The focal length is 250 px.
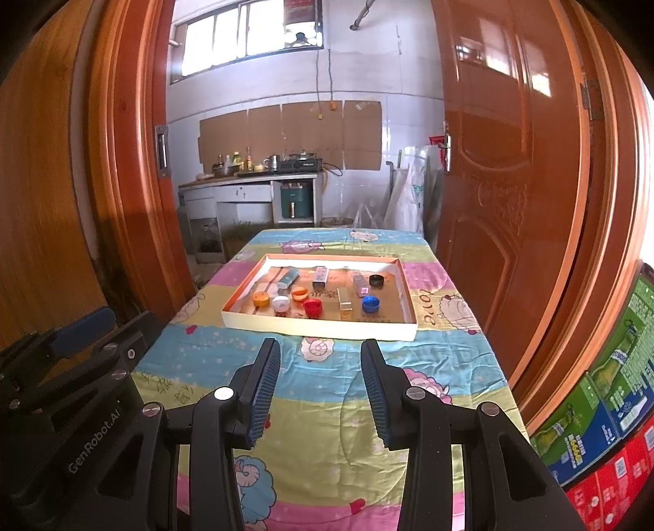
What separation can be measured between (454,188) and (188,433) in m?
1.18

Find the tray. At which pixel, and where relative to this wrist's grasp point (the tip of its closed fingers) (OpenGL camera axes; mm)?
(319, 329), offset (-5, -34, -229)

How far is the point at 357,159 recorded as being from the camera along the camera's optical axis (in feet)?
6.75

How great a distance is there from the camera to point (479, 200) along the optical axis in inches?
29.21

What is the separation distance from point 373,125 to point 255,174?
3.679 feet

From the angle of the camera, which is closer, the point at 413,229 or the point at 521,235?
the point at 521,235

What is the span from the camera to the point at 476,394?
0.25 metres

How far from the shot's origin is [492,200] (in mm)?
656

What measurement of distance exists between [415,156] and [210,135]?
6.546ft

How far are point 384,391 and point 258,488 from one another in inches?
7.80

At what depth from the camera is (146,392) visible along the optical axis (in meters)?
0.26

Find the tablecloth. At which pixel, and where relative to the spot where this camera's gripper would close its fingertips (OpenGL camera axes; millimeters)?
(327, 409), offset (5, -109, -130)

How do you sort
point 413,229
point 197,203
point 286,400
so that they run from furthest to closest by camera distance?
point 197,203 → point 413,229 → point 286,400

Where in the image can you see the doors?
(511,163)

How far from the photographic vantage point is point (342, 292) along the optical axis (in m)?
0.43

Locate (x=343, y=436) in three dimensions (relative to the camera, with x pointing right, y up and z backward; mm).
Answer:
(22, -163, -226)

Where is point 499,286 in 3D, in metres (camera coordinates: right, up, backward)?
(0.548, -0.020, -0.642)

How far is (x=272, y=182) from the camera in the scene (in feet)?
5.76

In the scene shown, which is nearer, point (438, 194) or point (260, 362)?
point (260, 362)

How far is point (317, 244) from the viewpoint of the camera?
2.313 ft
